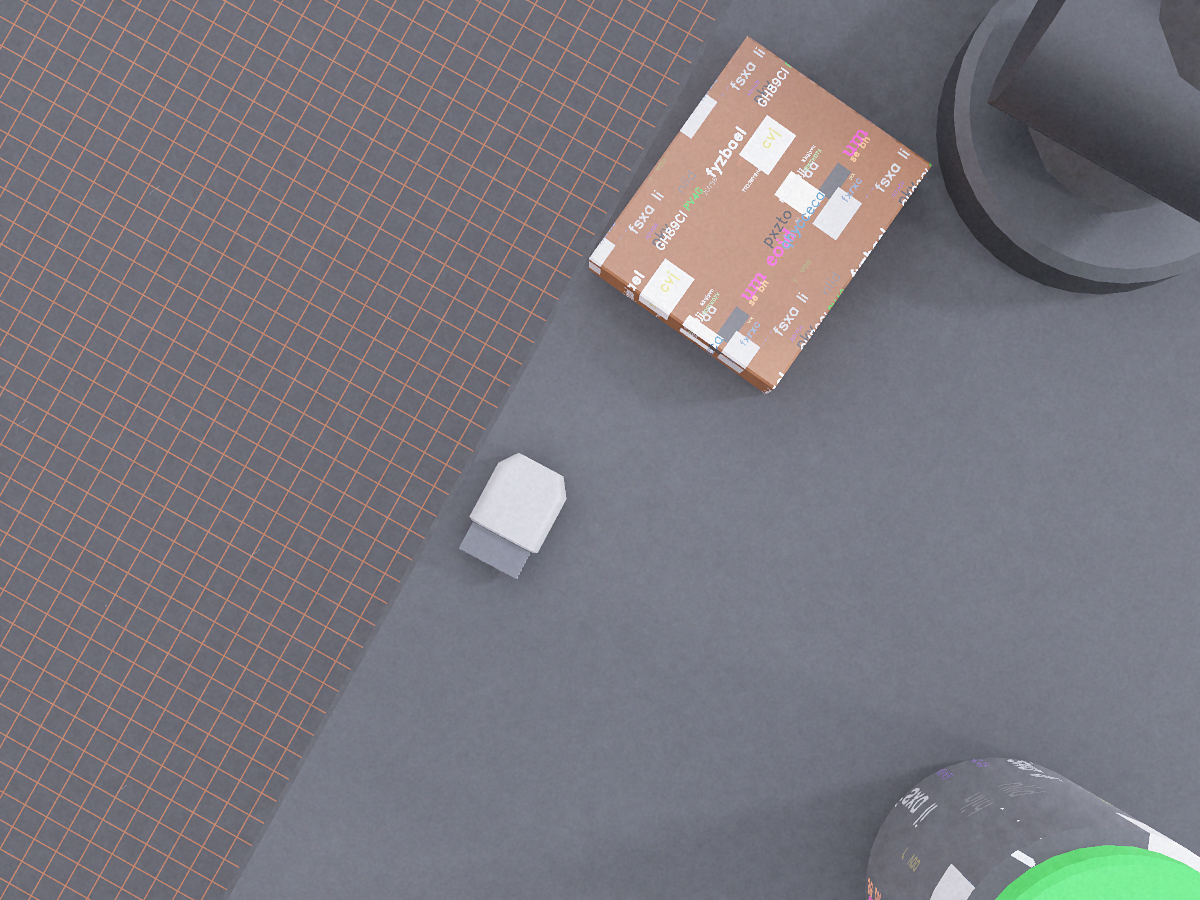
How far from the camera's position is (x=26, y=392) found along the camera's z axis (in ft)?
4.325

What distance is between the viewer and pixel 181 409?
1318 mm

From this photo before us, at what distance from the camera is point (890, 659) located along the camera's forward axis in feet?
1.787

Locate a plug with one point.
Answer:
(514, 514)

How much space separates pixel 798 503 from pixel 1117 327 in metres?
0.122

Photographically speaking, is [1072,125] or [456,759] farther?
[456,759]

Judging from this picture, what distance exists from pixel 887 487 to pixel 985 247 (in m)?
0.086

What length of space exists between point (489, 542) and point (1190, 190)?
238 mm

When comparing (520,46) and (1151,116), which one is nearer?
(1151,116)

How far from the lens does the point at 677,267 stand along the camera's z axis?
20.59 inches

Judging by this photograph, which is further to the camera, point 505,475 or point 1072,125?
point 505,475

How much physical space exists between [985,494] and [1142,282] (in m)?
0.085

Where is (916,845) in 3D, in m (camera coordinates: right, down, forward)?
(0.094, 0.117, 0.489)

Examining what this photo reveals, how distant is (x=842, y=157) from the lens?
524 mm

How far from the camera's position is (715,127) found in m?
0.524

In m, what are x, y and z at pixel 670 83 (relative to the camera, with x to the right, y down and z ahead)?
(0.057, -0.295, 1.327)

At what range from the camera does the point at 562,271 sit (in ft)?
4.337

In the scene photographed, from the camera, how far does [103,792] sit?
4.291 feet
